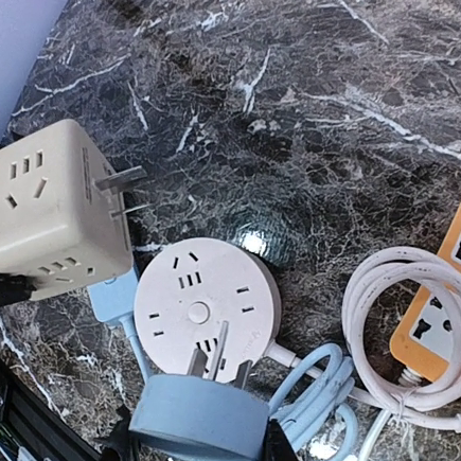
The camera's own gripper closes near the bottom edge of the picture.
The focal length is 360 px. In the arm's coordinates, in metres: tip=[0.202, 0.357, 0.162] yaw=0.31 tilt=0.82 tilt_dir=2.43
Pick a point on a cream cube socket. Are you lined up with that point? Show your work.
Cream cube socket: pixel (39, 222)
Where the gripper would land if lowered straight down: (209, 439)
Error right in the picture ~ -0.054 m
Error up in the picture ~ 0.068 m
Picture right, in the arm's axes = (cos(yaw), sin(yaw)) = (cos(0.31), sin(0.31)) = (0.952, 0.305)
Picture up, in the arm's axes = (-sin(yaw), cos(yaw)) = (-0.305, 0.952)
Move = error right * picture right + error up * picture up = -0.054 * (0.952, 0.305) + 0.068 * (-0.305, 0.952) = (-0.072, 0.048) m
Goal = tip + move = (0.202, 0.357) + (-0.072, 0.048) = (0.130, 0.405) m
Distance to move = sqrt((-0.072)**2 + 0.048**2) = 0.087 m
Lined up (within 0.02 m)? 0.087 >= 0.02, so no
